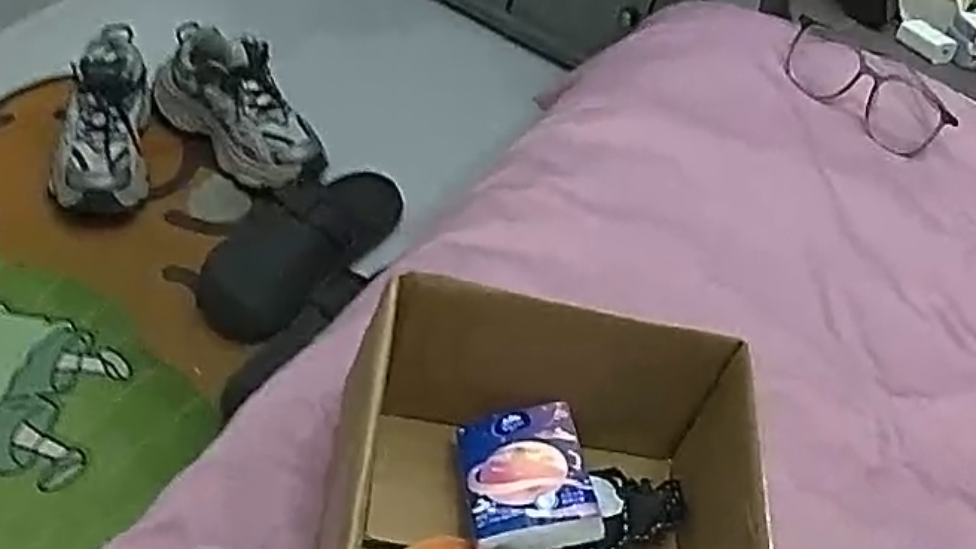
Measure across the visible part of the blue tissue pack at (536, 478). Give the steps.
Real span ≈ 5.2 cm
Edges: (463, 494), (585, 469)
Apparent span = √((585 − 463)² + (494 − 469)²) = 125 px
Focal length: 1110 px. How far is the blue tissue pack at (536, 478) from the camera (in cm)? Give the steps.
Distance from the camera = focal length × real span ÷ apparent span = 1110 × 5.2 ÷ 125 = 46.2 cm
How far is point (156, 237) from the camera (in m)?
1.156
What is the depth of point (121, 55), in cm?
115.0
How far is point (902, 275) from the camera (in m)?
0.693
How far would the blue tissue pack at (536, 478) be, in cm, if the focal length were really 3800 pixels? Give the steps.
Distance from the camera = focal length × real span ÷ apparent span = 3800 × 5.2 ÷ 125 = 158.1 cm
